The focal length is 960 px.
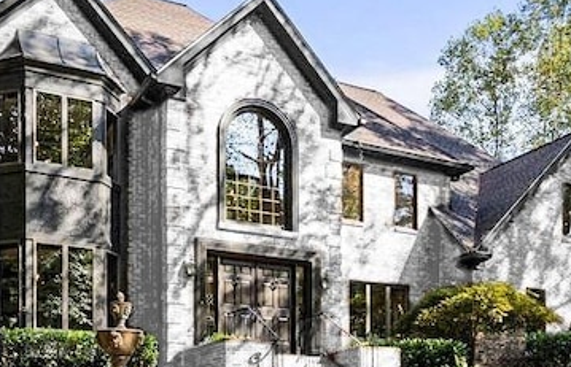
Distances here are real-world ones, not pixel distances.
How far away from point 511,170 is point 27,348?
1482cm

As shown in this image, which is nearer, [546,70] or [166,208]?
[166,208]

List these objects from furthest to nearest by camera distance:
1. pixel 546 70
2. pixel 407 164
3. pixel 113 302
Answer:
1. pixel 546 70
2. pixel 407 164
3. pixel 113 302

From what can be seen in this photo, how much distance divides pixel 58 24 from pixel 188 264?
542 cm

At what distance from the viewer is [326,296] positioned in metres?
20.8

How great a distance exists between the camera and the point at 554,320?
21.3 meters

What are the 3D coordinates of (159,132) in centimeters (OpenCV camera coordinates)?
(-251, -102, 1913)

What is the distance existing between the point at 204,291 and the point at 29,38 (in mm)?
5946

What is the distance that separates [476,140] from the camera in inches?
1640

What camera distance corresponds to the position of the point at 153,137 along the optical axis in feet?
63.4

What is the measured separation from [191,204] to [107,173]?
5.90ft

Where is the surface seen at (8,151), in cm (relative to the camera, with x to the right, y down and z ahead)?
(-521, -60, 1808)

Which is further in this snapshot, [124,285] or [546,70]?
[546,70]

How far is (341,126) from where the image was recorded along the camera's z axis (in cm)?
2161

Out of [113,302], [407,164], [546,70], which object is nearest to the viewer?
[113,302]

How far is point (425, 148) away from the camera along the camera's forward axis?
2474cm

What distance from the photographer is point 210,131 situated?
1963cm

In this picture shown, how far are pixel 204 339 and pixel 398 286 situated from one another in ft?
21.9

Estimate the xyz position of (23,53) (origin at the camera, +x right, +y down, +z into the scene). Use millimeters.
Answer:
(-4872, -2422, 17842)

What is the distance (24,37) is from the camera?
18329 millimetres

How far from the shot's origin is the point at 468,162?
2523 cm

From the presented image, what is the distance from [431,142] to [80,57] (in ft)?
36.5

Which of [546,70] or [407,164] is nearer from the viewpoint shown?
[407,164]
